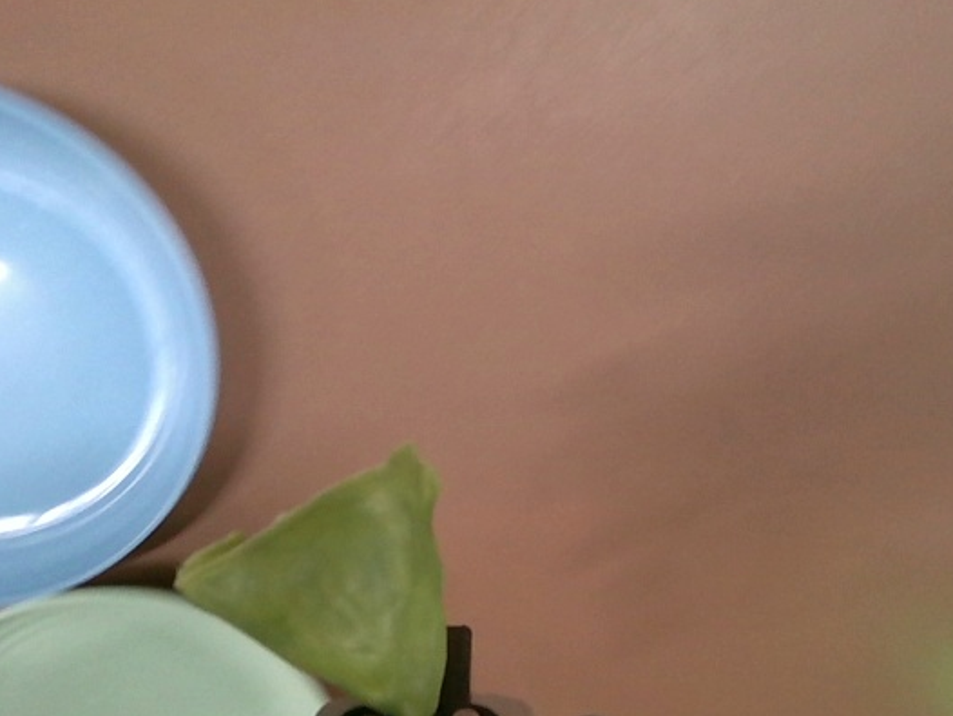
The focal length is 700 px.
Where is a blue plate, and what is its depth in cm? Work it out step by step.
Location: (60, 359)
Opposite edges: (57, 115), (57, 590)
Size in pixels = 590 - 115 = 475 px
Actual size ≈ 17.4 cm
Depth = focal length · actual size / size in pixels = 700 · 17.4 / 475 = 25.6 cm
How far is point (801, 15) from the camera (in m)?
0.294
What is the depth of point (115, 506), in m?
0.273
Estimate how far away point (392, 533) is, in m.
0.125
